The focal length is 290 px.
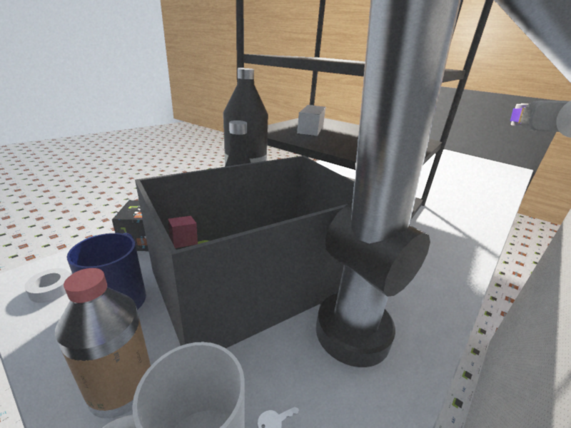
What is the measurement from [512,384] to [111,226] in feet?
7.82

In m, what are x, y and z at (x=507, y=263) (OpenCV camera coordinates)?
(1.587, 0.355, 2.111)

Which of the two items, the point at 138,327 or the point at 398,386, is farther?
the point at 398,386

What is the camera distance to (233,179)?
1.656 feet

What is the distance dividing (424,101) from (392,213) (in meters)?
0.10

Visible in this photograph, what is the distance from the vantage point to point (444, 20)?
197mm

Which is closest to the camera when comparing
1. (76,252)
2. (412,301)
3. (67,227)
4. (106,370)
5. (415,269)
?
(106,370)

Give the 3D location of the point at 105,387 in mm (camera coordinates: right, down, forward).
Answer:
(-172, 167, 282)

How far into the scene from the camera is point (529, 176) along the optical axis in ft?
3.56

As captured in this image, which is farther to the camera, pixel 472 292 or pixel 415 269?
pixel 472 292

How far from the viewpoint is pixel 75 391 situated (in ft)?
1.07

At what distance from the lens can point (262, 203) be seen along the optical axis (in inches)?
22.14

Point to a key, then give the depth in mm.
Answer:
(275, 418), 314 mm

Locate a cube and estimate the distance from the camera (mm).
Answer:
[183,231], 424 mm

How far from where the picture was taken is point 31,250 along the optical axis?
1883 millimetres

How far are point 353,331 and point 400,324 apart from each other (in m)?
0.11

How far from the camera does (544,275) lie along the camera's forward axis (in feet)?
3.37

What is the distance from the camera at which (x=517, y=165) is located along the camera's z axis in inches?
46.49

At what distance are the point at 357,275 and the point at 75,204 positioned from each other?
277.7 cm

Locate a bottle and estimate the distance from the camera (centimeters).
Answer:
(102, 343), 25.8 centimeters
